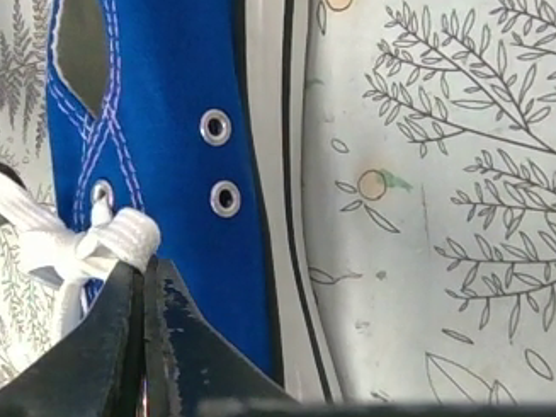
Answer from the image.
What distance separates point column 201, row 29 from point column 524, row 189?
[A] 51.7 centimetres
[B] 15.2 centimetres
[C] 28.1 centimetres
[D] 8.3 centimetres
[D]

What distance separates point column 485, row 142 from point column 259, row 206?
[A] 13.8 centimetres
[B] 5.5 centimetres
[C] 8.7 centimetres
[B]

What distance separates point column 221, row 5 from point column 221, row 130?
[A] 3.2 centimetres
[B] 6.2 centimetres
[C] 1.6 centimetres
[A]

How far back from the lens is point column 221, row 130?
[A] 18.1 centimetres
[B] 65.0 centimetres
[C] 9.5 centimetres
[D] 34.3 centimetres
[A]

depth of point column 524, row 189
[A] 17.3 centimetres
[B] 33.6 centimetres
[A]

distance camera point column 201, row 29
[A] 9.6 centimetres
[B] 5.1 centimetres
[C] 2.7 centimetres
[D] 18.0 centimetres
[D]

distance from camera to point column 485, row 142?
[A] 17.8 centimetres
[B] 10.4 centimetres
[A]

